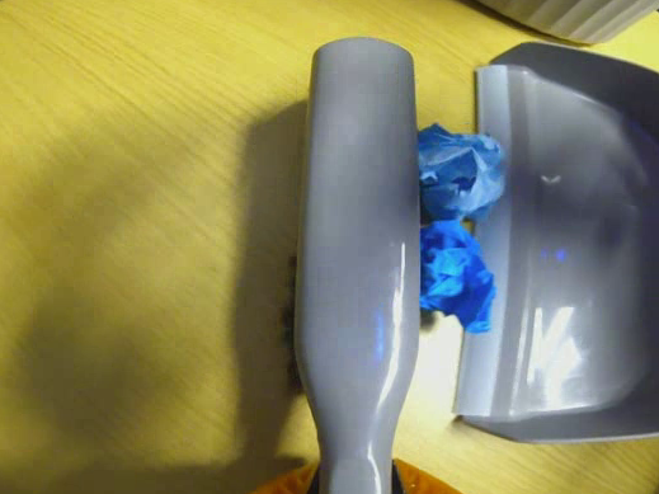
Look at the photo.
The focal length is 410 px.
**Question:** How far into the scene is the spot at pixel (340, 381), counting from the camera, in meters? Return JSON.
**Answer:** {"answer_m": 0.10}

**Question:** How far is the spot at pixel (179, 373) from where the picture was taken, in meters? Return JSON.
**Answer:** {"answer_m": 0.15}

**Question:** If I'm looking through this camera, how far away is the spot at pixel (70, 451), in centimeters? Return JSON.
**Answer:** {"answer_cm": 14}

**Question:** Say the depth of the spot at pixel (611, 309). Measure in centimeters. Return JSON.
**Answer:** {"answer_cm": 16}

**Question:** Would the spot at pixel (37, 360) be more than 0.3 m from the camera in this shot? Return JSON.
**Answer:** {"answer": false}

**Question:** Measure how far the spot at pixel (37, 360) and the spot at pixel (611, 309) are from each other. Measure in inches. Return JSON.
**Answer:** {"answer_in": 11}

